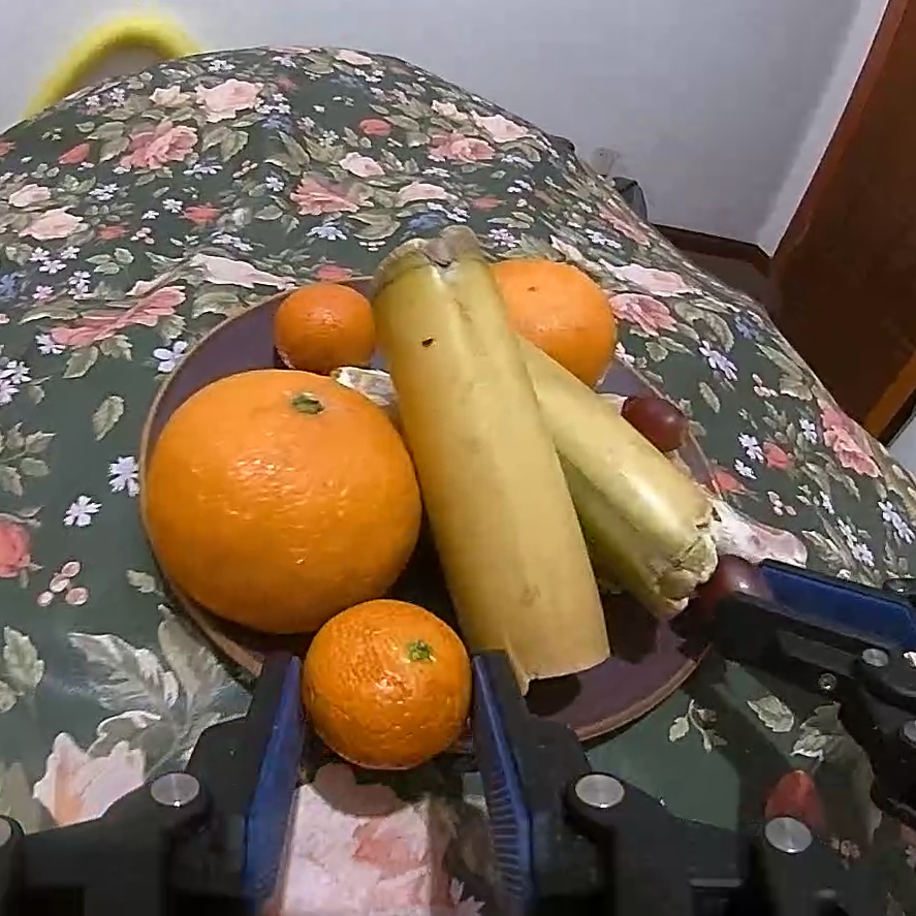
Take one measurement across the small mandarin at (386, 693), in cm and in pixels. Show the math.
Real span ≈ 3.2 cm
Endpoints: (380, 769), (394, 599)
Span in pixels = √((394 − 380)² + (769 − 599)²) = 171 px
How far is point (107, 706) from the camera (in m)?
0.138
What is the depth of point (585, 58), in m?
1.270
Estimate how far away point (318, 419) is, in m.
0.137
